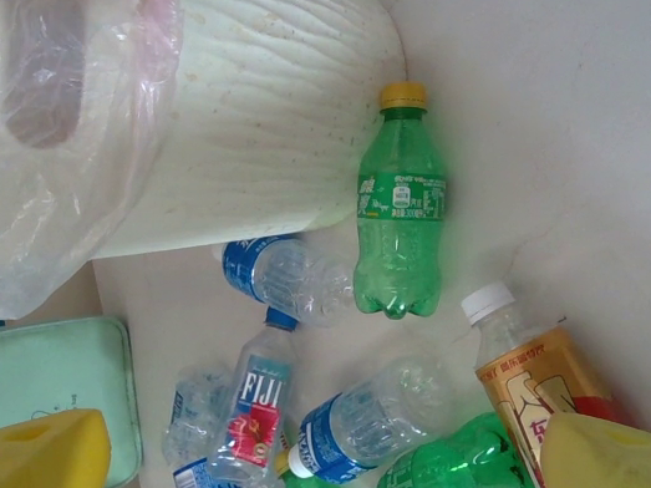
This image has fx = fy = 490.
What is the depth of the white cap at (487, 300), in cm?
30.0
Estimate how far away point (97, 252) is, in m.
0.265
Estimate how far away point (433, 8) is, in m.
0.351
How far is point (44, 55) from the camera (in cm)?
17.1
